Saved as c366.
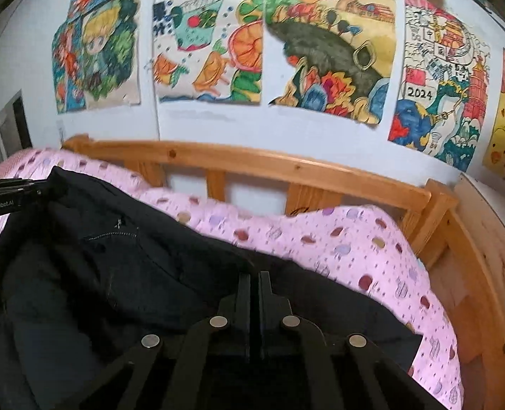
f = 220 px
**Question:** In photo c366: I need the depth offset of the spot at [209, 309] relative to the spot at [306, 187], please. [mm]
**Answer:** Close to -294 millimeters.

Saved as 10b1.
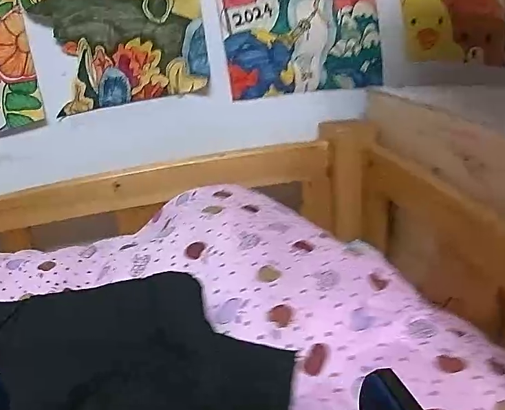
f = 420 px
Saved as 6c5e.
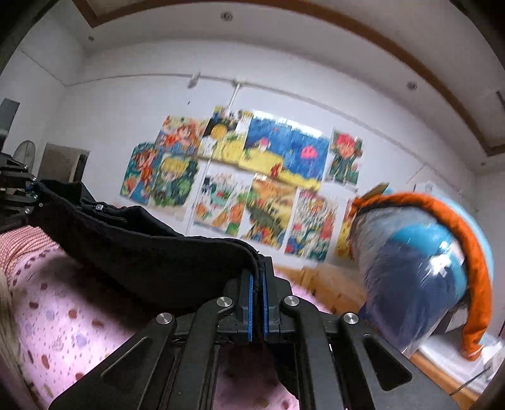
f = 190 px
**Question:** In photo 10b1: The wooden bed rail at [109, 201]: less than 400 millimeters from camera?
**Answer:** nope

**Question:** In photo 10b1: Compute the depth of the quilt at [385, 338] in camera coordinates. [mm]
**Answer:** Maybe 235 millimeters.

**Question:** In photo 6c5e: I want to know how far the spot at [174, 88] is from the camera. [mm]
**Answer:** Maybe 1066 millimeters.

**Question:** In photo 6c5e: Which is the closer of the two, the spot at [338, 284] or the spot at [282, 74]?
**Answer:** The spot at [338, 284] is closest.

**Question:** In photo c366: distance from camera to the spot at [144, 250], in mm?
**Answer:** That's 157 millimeters.

